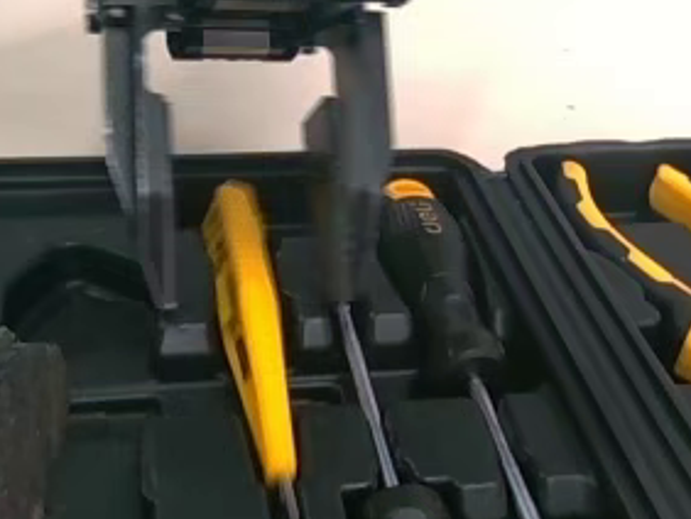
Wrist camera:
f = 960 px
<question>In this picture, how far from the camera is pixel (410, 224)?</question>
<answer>27.4 centimetres.</answer>
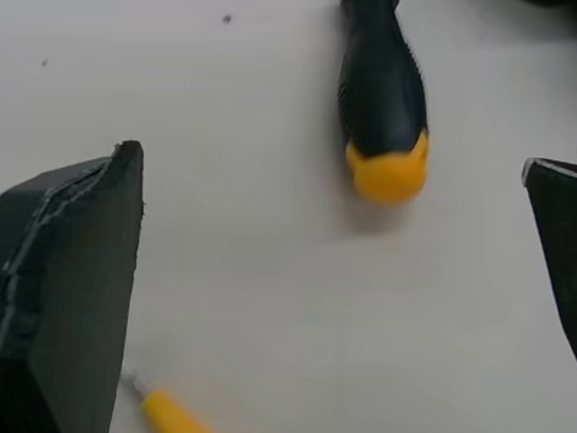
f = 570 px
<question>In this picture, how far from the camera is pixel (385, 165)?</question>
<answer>17.6 centimetres.</answer>
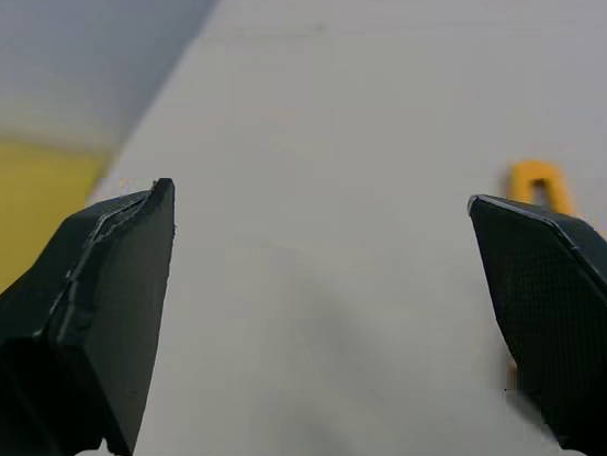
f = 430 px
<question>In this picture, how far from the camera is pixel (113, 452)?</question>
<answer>6.5 centimetres.</answer>
